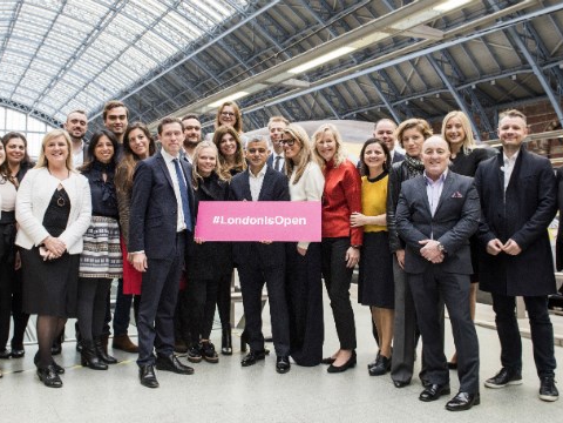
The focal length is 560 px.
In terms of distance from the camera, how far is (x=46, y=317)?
12.1 ft

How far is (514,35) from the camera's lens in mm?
13836

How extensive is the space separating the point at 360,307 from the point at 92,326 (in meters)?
4.34

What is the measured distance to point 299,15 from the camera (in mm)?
16807

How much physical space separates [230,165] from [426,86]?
47.1 feet

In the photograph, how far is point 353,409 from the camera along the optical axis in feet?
10.8

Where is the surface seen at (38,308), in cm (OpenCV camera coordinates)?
(-159, 63, 363)

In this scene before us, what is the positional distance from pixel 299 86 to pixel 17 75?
32890 millimetres

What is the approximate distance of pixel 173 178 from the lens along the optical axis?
3.98 m

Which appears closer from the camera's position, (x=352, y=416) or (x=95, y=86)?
(x=352, y=416)

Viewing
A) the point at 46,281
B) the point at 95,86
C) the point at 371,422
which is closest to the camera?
the point at 371,422

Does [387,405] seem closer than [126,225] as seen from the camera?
Yes

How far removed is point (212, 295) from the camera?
14.4ft

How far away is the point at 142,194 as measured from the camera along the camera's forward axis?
3.81 meters

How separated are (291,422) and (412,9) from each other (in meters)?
4.67

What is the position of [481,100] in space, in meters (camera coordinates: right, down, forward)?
(6.16, -3.41, 17.30)

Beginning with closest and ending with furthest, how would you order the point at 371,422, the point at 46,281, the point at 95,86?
the point at 371,422, the point at 46,281, the point at 95,86

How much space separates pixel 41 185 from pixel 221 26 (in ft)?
55.8

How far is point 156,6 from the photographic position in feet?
68.8

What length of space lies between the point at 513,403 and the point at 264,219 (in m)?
1.99

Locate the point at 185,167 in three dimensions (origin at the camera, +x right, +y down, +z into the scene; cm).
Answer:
(-71, -33, 415)

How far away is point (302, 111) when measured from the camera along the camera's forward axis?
73.6ft

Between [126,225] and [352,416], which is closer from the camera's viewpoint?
[352,416]
